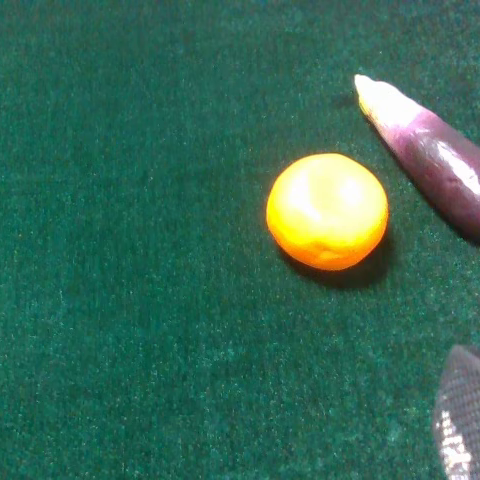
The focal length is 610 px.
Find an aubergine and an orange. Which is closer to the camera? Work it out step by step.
Aubergine: at (442, 162), depth ≈ 33.4 cm
Orange: at (327, 209), depth ≈ 30.3 cm
Comparison: 30.3 < 33.4
Closer: orange
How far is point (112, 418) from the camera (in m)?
0.296
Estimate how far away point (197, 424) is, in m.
0.294
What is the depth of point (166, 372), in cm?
30.7
